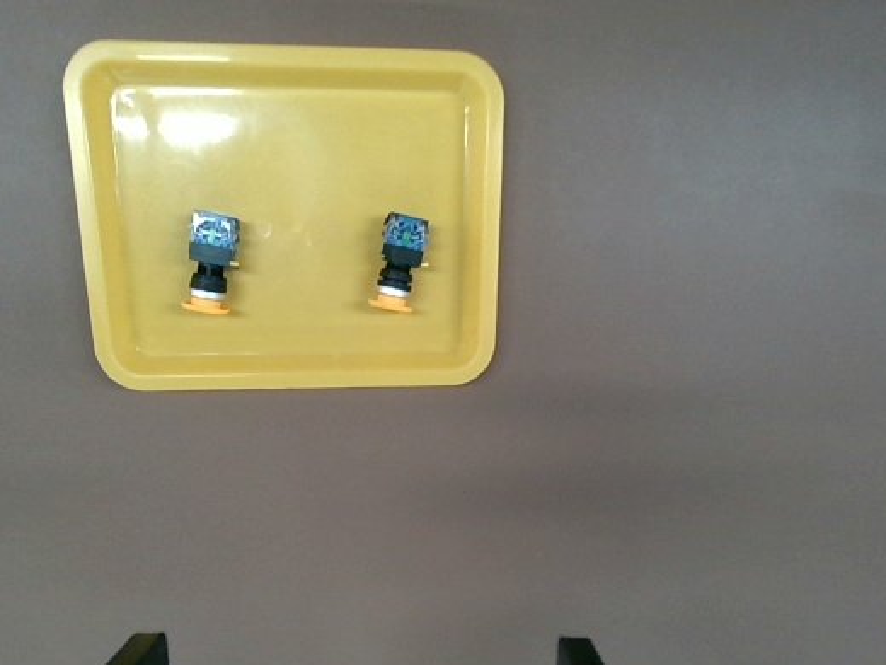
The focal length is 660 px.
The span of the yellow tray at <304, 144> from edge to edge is 33.4 centimeters.
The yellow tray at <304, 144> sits 54.0 centimeters from the camera.
